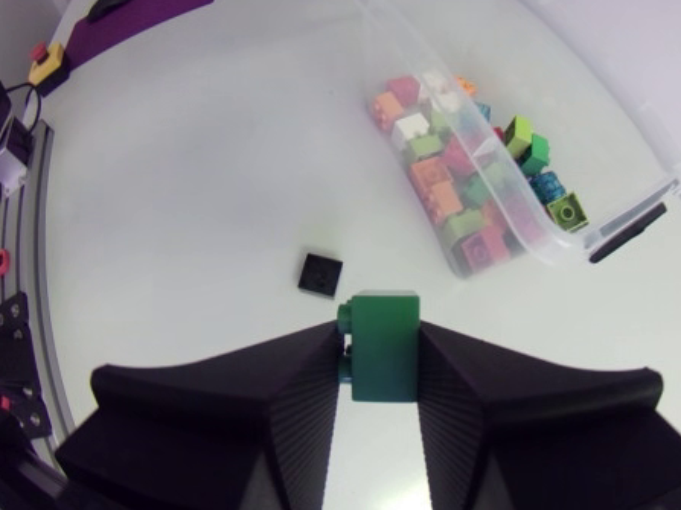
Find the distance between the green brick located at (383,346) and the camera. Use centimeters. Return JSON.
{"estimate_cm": 10}
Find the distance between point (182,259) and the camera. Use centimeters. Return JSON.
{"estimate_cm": 32}
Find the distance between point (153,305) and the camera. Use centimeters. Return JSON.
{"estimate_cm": 30}
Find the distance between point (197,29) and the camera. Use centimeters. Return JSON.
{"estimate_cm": 44}
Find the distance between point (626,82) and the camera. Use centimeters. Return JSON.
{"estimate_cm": 18}
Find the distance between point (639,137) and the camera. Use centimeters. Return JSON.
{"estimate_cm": 19}
